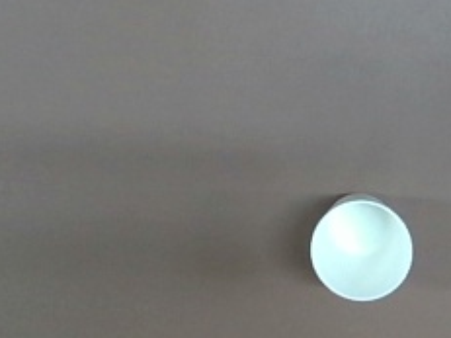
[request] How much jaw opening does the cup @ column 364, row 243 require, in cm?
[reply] 7.7
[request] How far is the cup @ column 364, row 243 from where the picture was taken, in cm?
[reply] 56.9
